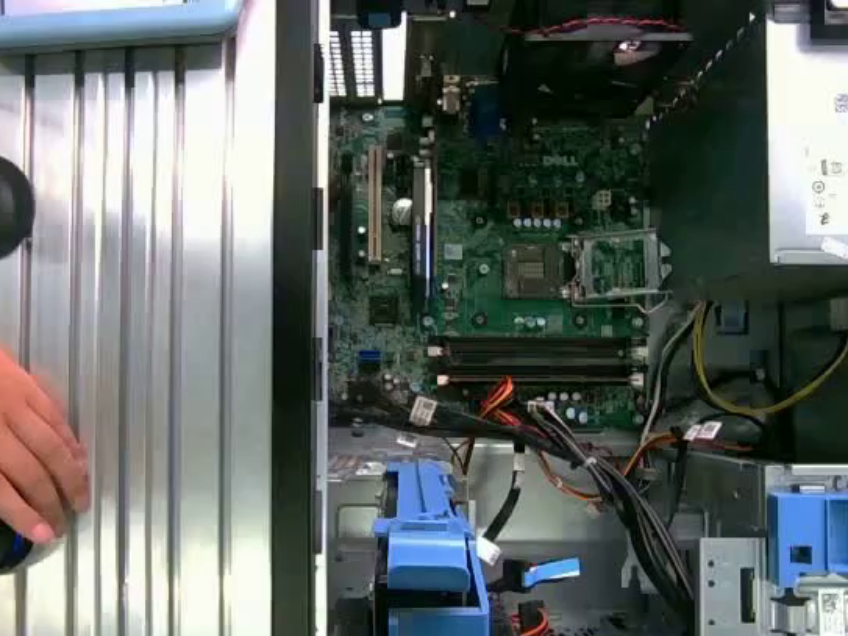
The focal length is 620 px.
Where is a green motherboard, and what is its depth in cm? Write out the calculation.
Pixel: (541, 233)
Edge pixels: (480, 396), (494, 136)
Apparent span = sqrt((494 - 480)^2 + (396 - 136)^2) = 260 px
Real span: about 19.6 cm
Depth = focal length * real span / apparent span = 620 * 19.6 / 260 = 46.7 cm
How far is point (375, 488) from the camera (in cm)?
47.2
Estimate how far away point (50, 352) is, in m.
0.479
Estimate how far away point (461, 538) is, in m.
0.140
